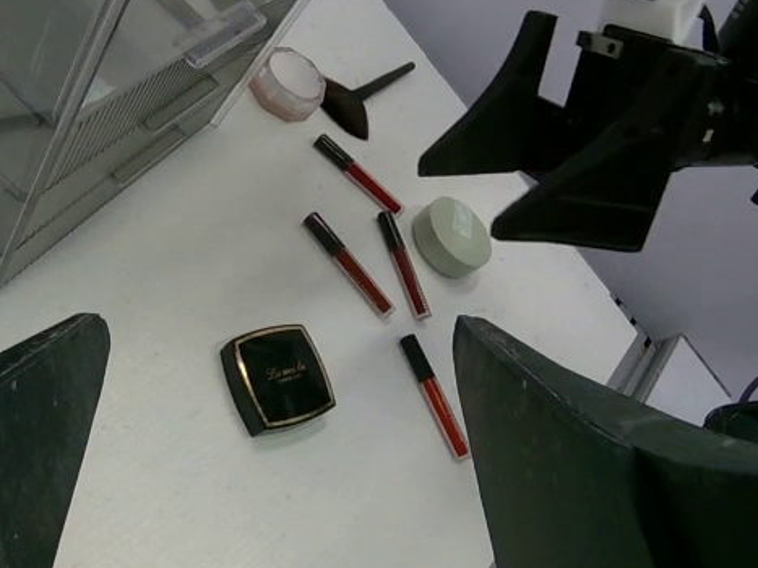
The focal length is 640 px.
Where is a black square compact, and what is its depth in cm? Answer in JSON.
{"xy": [276, 377], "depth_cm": 41.4}
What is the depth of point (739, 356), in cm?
75.6
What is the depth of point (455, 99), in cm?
78.0
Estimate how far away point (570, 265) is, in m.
0.73
